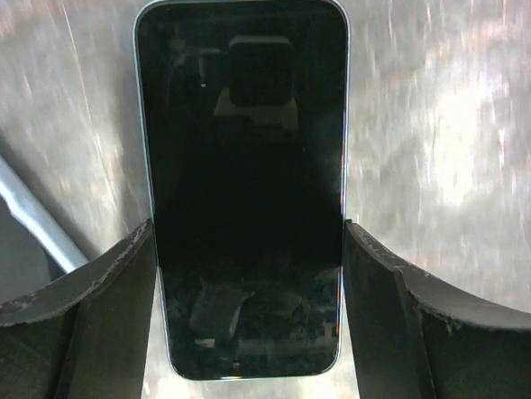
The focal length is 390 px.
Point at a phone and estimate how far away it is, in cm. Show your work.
Location: (242, 56)
Endpoints: (151, 190), (343, 184)
Size in the image = sqrt((343 - 151)^2 + (190 - 184)^2) = 192 px
Actual size ≈ 6.9 cm
Distance = focal length * actual size / size in the image = 390 * 6.9 / 192 = 14.0 cm
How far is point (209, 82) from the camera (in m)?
0.130
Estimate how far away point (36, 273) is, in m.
0.142
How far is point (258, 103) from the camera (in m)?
0.133
